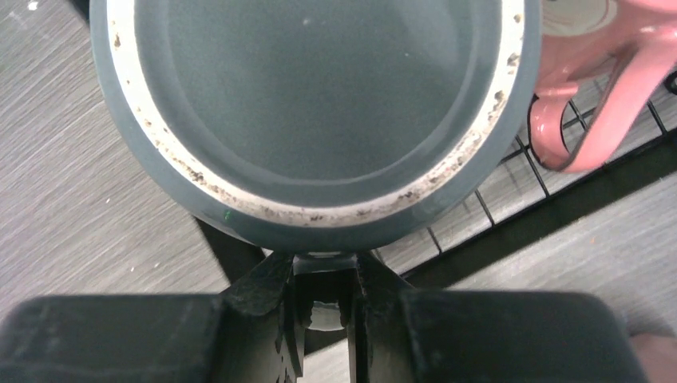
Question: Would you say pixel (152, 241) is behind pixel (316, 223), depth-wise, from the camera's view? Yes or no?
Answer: yes

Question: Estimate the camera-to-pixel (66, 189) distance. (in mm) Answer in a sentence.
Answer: Measured from the camera, pixel (66, 189) is 273 millimeters away.

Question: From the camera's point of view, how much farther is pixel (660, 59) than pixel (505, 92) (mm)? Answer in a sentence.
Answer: Relative to pixel (505, 92), pixel (660, 59) is further back by 40 millimeters.

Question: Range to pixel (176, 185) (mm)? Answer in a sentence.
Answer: In camera coordinates, pixel (176, 185) has a depth of 86 millimeters.

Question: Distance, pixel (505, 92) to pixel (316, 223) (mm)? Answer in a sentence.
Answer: The vector from pixel (505, 92) to pixel (316, 223) has a length of 56 millimeters.

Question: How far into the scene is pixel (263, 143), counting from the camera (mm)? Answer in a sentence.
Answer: In this image, the depth of pixel (263, 143) is roughly 89 millimeters.

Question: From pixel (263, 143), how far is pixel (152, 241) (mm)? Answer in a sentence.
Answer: The distance of pixel (263, 143) from pixel (152, 241) is about 222 millimeters.

